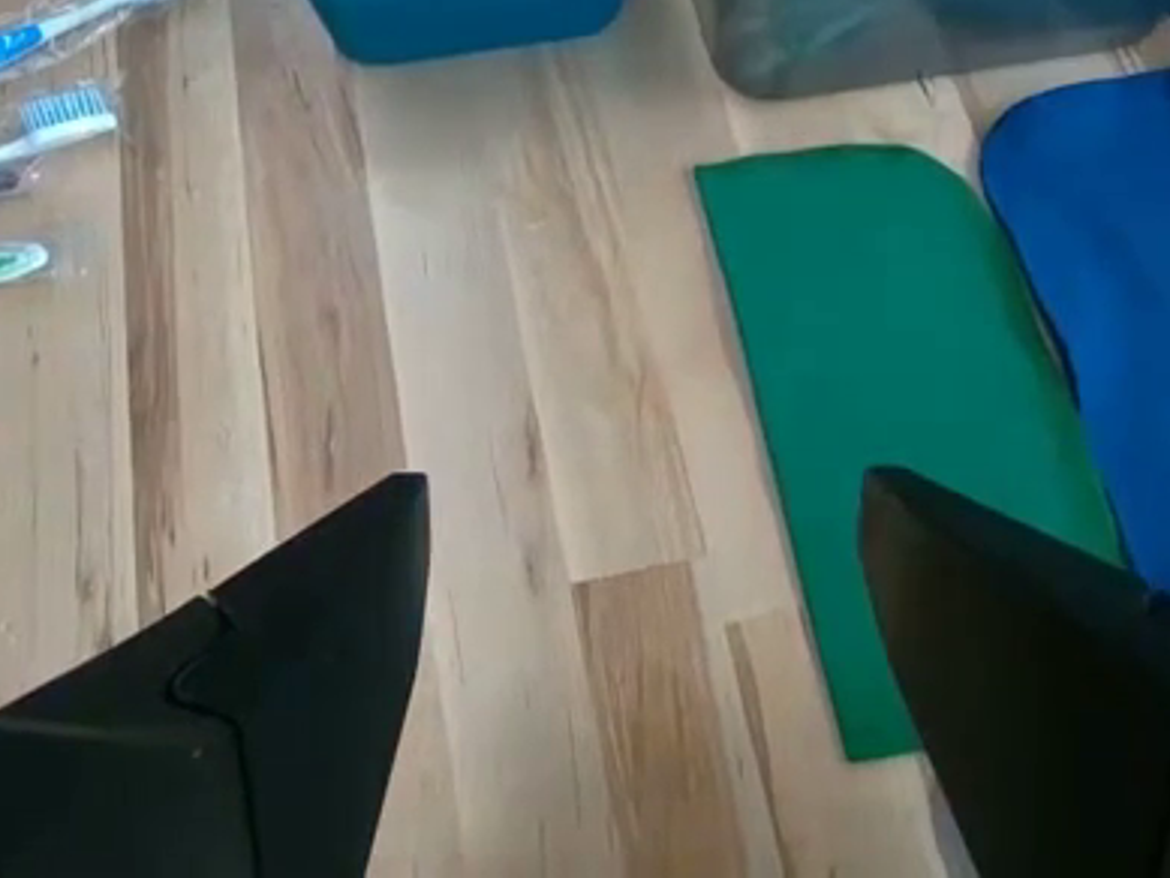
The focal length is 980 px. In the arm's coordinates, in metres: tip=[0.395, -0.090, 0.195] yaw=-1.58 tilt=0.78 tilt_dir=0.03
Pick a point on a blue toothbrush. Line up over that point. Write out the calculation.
Blue toothbrush: pixel (64, 115)
Where the gripper would land: (625, 671)
Gap right in the picture ≈ -0.201 m
Gap up in the picture ≈ 0.188 m
Picture right, in the arm's axes = (cos(yaw), sin(yaw)) = (cos(-1.58), sin(-1.58)) = (-0.009, -1.000)
Picture up, in the arm's axes = (-sin(yaw), cos(yaw)) = (1.000, -0.009)
Move = gap right · picture right + gap up · picture up = -0.201 · (-0.009, -1.000) + 0.188 · (1.000, -0.009) = (0.190, 0.199) m
Goal = tip + move = (0.395, -0.090) + (0.190, 0.199) = (0.585, 0.109) m
Distance to move = √(0.190² + 0.199²) = 0.275 m
Lined up before moving (within 0.02 m)? 0.275 ≥ 0.02, so no
